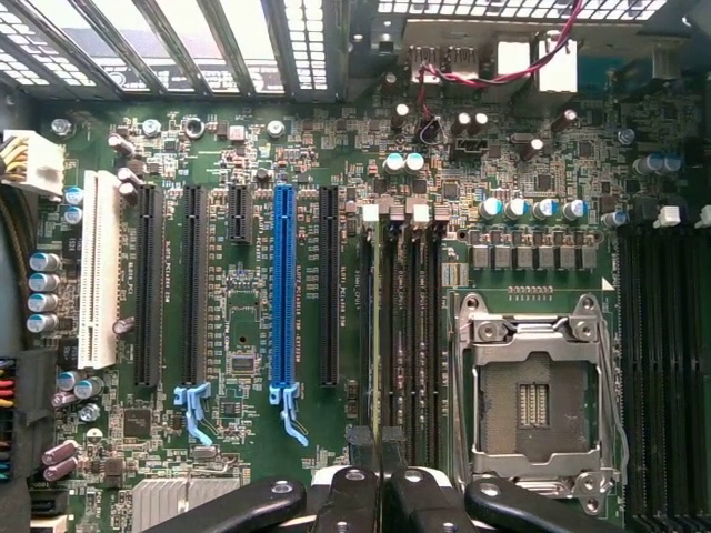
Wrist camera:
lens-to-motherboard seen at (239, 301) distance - 20.5 centimeters
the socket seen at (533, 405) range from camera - 20.6 centimeters
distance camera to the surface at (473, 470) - 20.0 centimeters
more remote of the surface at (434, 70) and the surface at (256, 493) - The surface at (434, 70)
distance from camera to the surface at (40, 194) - 19.8 centimeters
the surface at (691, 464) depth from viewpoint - 20.6 centimeters
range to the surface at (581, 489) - 20.0 centimeters
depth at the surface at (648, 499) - 20.5 centimeters
